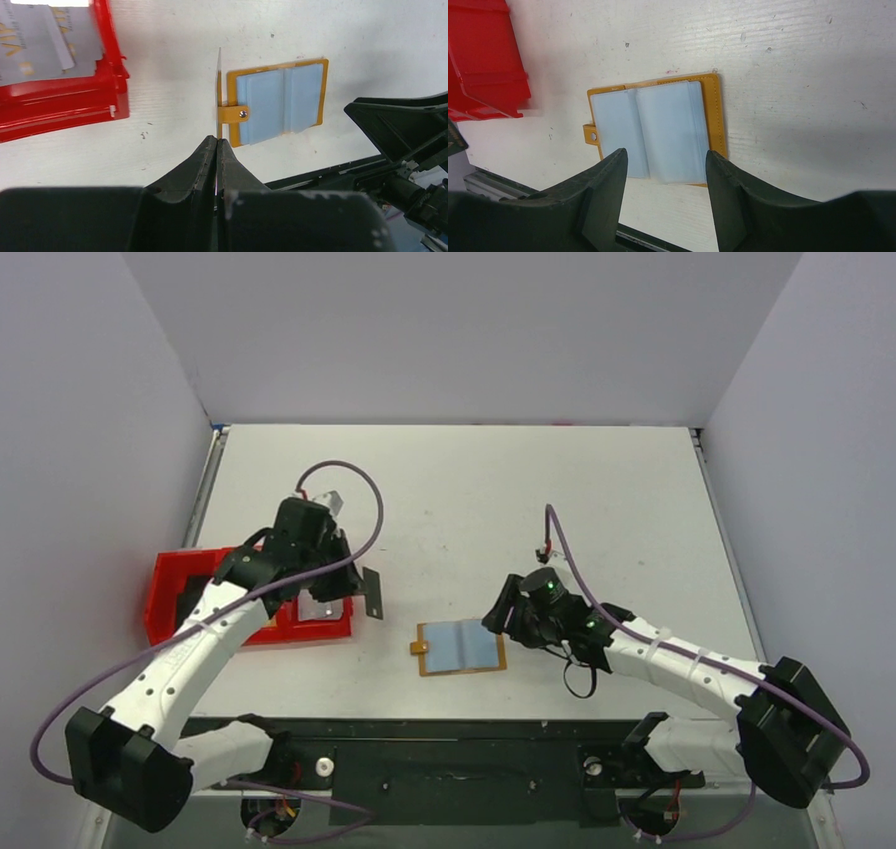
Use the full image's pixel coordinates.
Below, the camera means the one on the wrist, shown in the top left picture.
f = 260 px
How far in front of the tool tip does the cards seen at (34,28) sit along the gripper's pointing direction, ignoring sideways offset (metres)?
Approx. 0.108 meters

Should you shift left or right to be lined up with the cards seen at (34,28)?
Left

